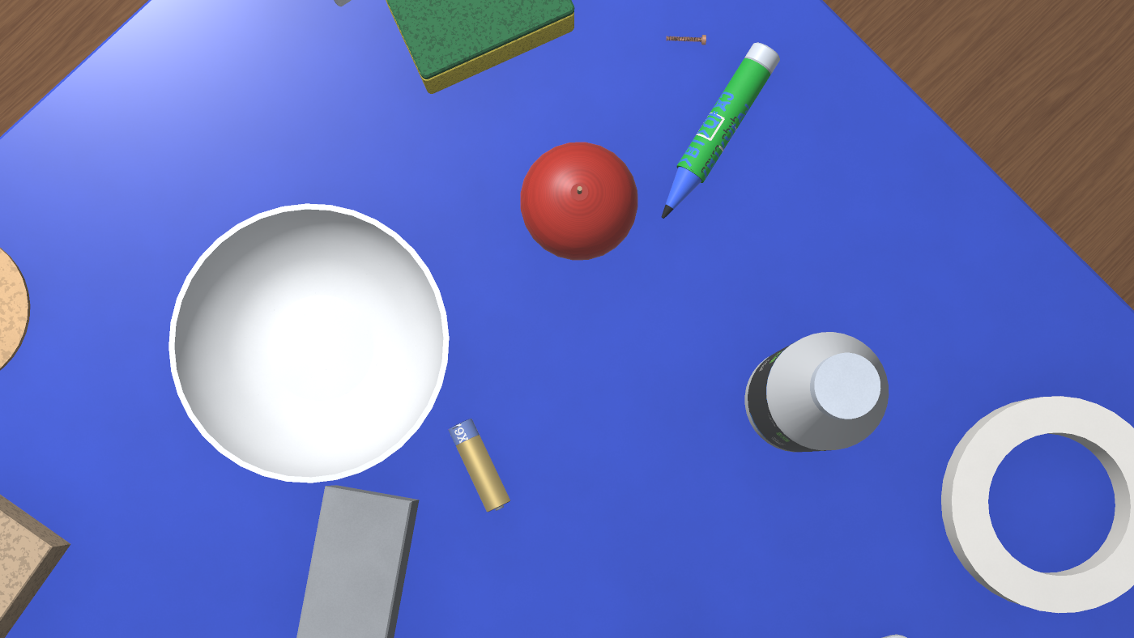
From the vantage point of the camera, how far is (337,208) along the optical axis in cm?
84.5

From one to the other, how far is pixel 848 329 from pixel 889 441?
66mm

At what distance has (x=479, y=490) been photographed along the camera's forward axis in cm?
86.4

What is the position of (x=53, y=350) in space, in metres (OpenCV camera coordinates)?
(-0.284, 0.018, 0.882)

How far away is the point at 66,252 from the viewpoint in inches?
34.93

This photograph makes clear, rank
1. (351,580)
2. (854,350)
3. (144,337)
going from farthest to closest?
(144,337) → (351,580) → (854,350)

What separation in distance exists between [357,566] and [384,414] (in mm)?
86

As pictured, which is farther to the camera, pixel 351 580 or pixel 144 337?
pixel 144 337

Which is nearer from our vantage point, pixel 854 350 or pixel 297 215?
pixel 854 350

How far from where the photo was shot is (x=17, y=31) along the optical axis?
1677 mm

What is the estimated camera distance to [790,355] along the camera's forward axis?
2.509ft

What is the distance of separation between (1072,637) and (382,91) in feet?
1.588

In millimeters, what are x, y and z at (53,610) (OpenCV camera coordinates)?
(-280, 159, 869)

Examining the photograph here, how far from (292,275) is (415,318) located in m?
0.074

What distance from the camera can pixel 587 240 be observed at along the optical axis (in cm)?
83.9

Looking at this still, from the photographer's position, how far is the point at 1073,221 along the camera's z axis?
1.659 meters

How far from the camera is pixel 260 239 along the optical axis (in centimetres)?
86.0

